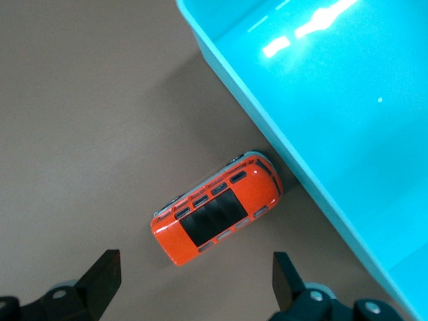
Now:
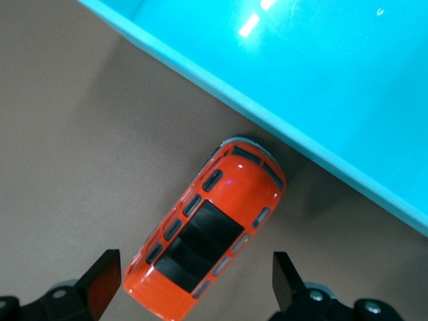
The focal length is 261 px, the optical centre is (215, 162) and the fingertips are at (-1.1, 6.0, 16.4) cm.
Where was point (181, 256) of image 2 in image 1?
[200, 220]
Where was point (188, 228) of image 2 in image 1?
[211, 203]
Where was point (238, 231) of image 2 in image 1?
[244, 215]
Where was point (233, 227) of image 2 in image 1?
[241, 211]
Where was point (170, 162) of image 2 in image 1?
[202, 153]
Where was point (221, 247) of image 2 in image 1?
[229, 223]
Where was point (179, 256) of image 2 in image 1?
[198, 220]
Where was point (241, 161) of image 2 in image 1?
[260, 171]
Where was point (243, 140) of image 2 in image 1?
[262, 156]
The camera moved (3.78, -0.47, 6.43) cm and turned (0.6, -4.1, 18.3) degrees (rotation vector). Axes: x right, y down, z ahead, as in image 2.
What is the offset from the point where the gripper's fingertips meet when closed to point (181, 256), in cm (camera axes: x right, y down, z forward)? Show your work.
In image 1: (200, 220)
Lens distortion: small
Without the rotation = (200, 220) rotated by (-0.6, 4.1, -18.3) degrees = (238, 222)
Disparity in x = 238 − 181 = 57 px
Pixels from centre = 238 − 215 = 23 px
Depth = (focal length × move right − pixels from centre × move ahead) ÷ disparity = (261 × 3.78 − 23 × 6.43) ÷ 57 = (986.58 − 147.89) ÷ 57 = 838.69 ÷ 57 = 14.7 cm
Right of the camera = (x − centre x) × depth ÷ focal length = (181 − 215) × 14.7 ÷ 261 = -1.9 cm
Down from the camera = (y − centre y) × depth ÷ focal length = (256 − 162) × 14.7 ÷ 261 = 5.3 cm
Offset = (right, down, depth) − fingertips = (-1.9, 5.3, 14.7) − (-1.1, 6.0, 16.4) = (-0.8, -0.7, -1.7) cm
If I closed now, would that point be between the fingertips? yes
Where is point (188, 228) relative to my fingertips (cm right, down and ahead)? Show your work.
In image 1: (211, 203)
Lens distortion: small
Without the rotation = (211, 203) rotated by (-0.6, 4.1, -18.3) degrees = (243, 202)
Disparity in x = 243 − 188 = 55 px
Pixels from centre = 243 − 215 = 28 px
Depth = (focal length × move right − pixels from centre × move ahead) ÷ disparity = (261 × 3.78 − 28 × 6.43) ÷ 55 = (986.58 − 180.04) ÷ 55 = 806.54 ÷ 55 = 14.7 cm
Right of the camera = (x − centre x) × depth ÷ focal length = (188 − 215) × 14.7 ÷ 261 = -1.5 cm
Down from the camera = (y − centre y) × depth ÷ focal length = (228 − 162) × 14.7 ÷ 261 = 3.7 cm
Offset = (right, down, depth) − fingertips = (-1.5, 3.7, 14.7) − (-1.1, 6.0, 16.4) = (-0.4, -2.3, -1.7) cm
If I closed now, would that point be between the fingertips? no
